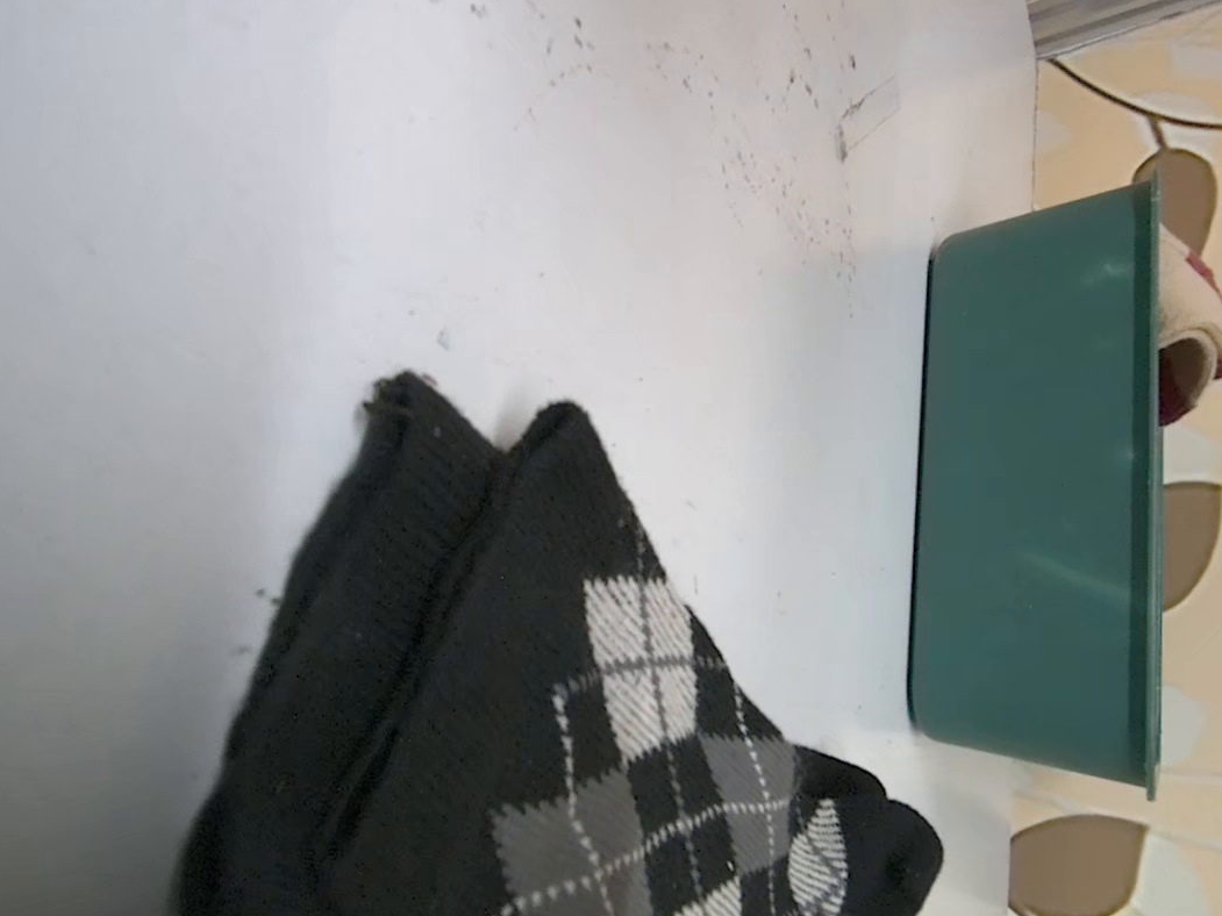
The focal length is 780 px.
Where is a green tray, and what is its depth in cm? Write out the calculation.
Position in the image: (1037, 579)
Edges: (1033, 762), (1043, 210)
Span in the image = √((1043 − 1033)² + (762 − 210)²) = 552 px
Actual span ≈ 21.1 cm
Distance = focal length × actual span / span in the image = 780 × 21.1 / 552 = 29.8 cm
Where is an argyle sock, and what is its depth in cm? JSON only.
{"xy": [579, 854], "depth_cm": 13.2}
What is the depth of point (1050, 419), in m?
0.312
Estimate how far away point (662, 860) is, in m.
0.155
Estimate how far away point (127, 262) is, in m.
0.082
